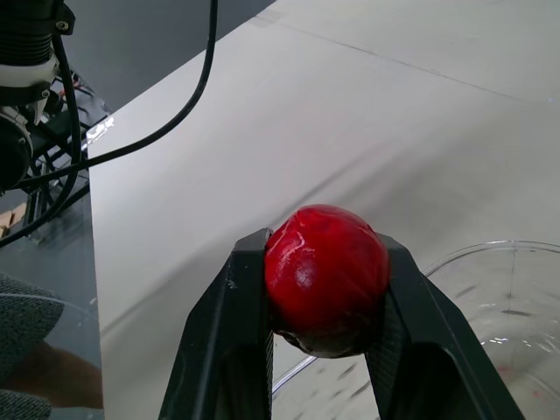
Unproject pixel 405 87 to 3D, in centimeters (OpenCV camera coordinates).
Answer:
(11.9, -11.9, 33.0)

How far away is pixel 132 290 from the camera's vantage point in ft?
1.035

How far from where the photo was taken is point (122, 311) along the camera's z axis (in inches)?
11.95

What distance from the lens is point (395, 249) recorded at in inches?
3.02

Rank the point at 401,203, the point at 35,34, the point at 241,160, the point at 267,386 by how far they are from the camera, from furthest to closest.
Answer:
the point at 241,160 → the point at 401,203 → the point at 35,34 → the point at 267,386

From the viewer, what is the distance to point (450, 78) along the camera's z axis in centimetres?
31.1

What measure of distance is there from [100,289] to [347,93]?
1.067 ft

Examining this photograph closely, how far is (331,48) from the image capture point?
448 mm

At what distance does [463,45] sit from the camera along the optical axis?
1.088 ft

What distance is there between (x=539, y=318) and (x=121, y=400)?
26.9 cm

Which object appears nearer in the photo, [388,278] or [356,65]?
[388,278]

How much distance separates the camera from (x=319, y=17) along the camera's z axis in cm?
52.6

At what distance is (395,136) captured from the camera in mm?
293

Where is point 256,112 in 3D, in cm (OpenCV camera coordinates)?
(-3.1, -12.1, 42.4)

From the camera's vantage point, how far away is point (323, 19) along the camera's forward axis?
516 mm

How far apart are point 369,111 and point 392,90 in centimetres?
3.4

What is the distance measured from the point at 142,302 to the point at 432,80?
0.332 meters

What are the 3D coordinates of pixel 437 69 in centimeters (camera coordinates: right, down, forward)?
(14.8, -13.5, 32.6)

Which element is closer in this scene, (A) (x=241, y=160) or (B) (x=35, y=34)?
(B) (x=35, y=34)

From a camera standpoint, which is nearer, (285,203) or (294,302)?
(294,302)

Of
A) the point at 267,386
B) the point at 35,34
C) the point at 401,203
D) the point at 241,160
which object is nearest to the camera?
the point at 267,386

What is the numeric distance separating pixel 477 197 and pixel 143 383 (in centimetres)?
26.6

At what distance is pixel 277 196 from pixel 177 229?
0.366ft
